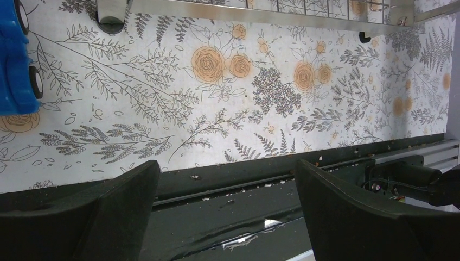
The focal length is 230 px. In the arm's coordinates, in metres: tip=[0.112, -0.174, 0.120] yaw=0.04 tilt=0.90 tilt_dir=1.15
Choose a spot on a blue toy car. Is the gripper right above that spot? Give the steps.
Blue toy car: at (21, 84)
Going straight down, the gripper lands at: (176, 141)
Error right in the image ~ -0.117 m
Error up in the image ~ 0.051 m
Image right, in the arm's axes = (cos(yaw), sin(yaw)) = (cos(0.04), sin(0.04)) = (0.999, 0.040)
Image up, in the arm's axes = (-sin(yaw), cos(yaw)) = (-0.040, 0.999)
Move = error right * image right + error up * image up = -0.117 * (0.999, 0.040) + 0.051 * (-0.040, 0.999) = (-0.119, 0.046) m
New position = tip + move = (0.112, -0.174) + (-0.119, 0.046) = (-0.007, -0.128) m
Length of the move = sqrt((-0.119)**2 + 0.046**2) = 0.128 m
Lined up (within 0.02 m)? 0.128 >= 0.02, so no
